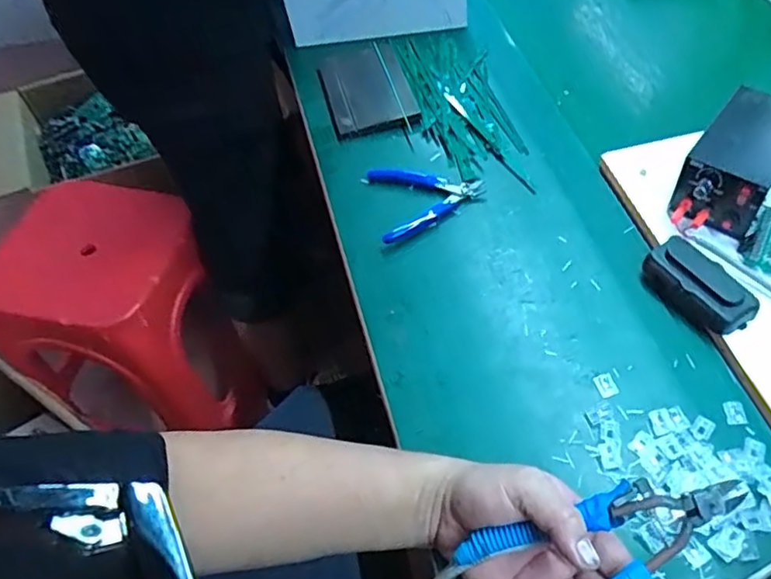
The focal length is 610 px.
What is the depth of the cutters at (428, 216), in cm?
66.3
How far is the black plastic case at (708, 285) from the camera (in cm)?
57.0
